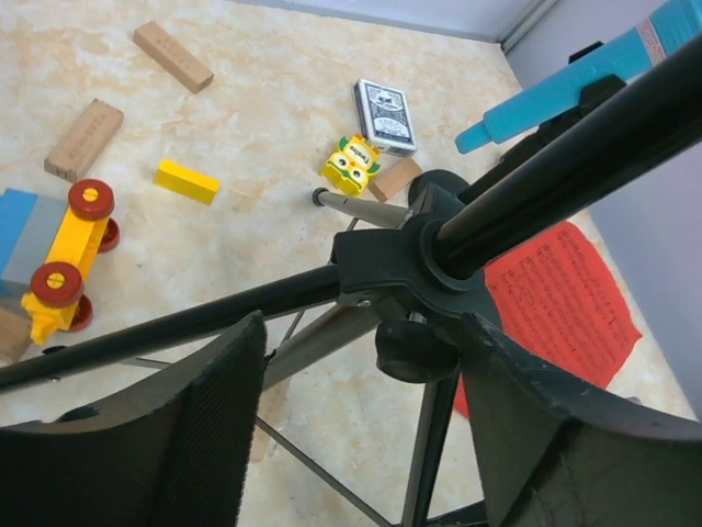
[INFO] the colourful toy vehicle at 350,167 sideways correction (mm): left: 14
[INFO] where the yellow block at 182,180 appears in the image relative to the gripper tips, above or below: above
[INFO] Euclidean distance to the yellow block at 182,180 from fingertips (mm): 303
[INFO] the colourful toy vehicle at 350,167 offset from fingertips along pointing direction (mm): 318
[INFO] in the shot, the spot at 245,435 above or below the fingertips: below
